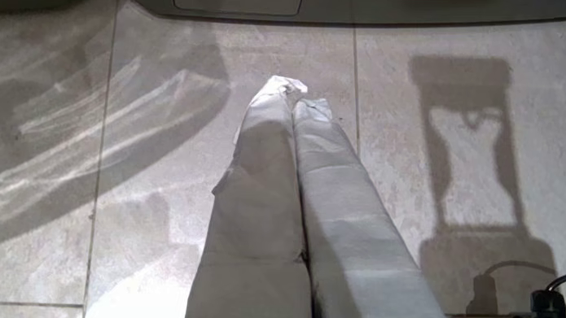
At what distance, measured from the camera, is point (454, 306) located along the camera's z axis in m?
0.674

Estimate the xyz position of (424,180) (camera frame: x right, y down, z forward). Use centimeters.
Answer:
(18.2, 2.8, 70.7)

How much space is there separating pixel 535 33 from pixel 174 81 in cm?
51.7

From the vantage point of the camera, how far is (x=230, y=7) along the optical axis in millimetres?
684

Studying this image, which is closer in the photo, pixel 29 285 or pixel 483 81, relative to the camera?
pixel 29 285

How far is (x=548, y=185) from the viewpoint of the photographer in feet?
2.380

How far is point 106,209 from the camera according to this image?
65.1 centimetres

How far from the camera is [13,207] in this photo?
63.8cm

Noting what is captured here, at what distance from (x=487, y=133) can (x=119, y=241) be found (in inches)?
19.74

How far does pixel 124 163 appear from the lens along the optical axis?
668mm

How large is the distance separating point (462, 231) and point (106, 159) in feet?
1.520

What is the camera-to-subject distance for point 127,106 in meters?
0.686

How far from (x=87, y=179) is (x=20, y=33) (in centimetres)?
22.8

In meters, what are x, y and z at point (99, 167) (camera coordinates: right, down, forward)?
(-0.234, 0.011, 0.662)

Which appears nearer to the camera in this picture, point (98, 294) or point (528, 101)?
point (98, 294)

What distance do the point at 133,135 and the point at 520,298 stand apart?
526mm

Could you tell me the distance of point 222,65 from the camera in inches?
28.18

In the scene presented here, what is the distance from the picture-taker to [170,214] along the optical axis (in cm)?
65.9

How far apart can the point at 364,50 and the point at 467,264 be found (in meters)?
0.312

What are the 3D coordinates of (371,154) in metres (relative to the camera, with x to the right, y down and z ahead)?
(0.115, -0.006, 0.710)
